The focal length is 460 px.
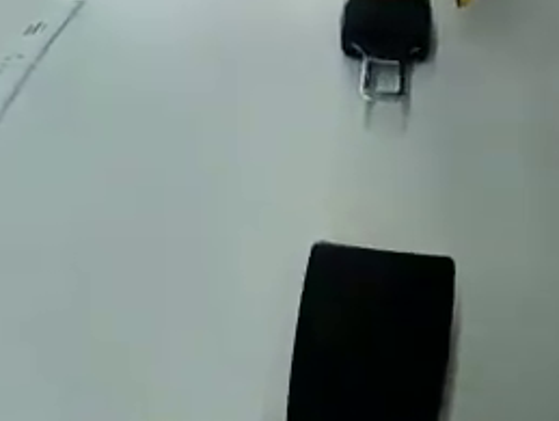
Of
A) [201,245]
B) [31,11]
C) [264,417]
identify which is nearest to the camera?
[264,417]

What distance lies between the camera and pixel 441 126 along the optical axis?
0.664 ft

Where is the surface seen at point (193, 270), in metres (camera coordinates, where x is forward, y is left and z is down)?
(0.183, 0.035, 0.024)

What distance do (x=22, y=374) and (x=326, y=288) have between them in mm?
139

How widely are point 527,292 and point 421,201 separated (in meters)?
0.058

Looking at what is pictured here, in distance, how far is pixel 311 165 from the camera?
0.659 feet

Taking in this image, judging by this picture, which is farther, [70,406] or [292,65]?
[292,65]

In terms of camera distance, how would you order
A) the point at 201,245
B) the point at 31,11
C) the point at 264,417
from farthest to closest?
the point at 31,11, the point at 201,245, the point at 264,417

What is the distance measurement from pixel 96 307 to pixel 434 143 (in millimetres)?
166

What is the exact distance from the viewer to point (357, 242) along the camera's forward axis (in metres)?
0.178

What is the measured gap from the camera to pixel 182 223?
195 mm

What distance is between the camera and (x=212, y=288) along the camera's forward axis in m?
0.177

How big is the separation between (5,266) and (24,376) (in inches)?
2.32

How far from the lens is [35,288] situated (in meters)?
0.189

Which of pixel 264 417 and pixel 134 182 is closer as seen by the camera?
pixel 264 417

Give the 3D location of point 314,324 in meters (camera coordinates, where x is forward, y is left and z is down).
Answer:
(0.134, -0.010, 0.034)

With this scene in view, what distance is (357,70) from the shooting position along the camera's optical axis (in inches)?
8.99

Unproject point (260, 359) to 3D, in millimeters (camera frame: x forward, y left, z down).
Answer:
(160, 8, 54)

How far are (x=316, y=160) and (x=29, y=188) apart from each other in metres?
0.154

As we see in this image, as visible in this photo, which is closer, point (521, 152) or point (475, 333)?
point (475, 333)

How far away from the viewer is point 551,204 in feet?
0.568

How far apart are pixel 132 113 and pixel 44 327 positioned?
0.394ft

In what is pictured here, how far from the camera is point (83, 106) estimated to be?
0.248 metres
